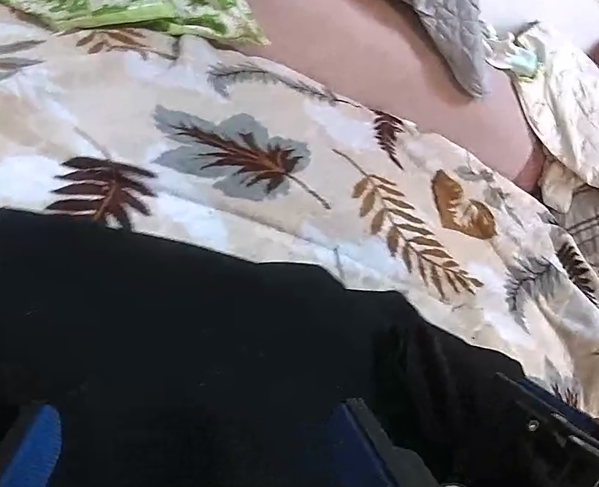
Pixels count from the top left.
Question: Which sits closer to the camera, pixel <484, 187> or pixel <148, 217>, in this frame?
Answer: Closer: pixel <148, 217>

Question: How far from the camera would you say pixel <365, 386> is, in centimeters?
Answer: Maybe 22.7 cm.

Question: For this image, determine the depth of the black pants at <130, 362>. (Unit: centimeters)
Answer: Somewhere near 16.4 cm.

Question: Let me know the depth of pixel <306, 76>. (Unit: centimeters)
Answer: 62.4 cm from the camera.

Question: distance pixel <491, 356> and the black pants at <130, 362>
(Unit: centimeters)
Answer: Somewhere around 22.6 cm.

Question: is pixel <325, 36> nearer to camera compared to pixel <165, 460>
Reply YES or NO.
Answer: NO

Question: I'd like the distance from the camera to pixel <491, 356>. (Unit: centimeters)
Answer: The depth is 27.3 cm.

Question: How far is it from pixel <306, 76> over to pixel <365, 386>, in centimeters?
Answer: Estimated: 50.7 cm.

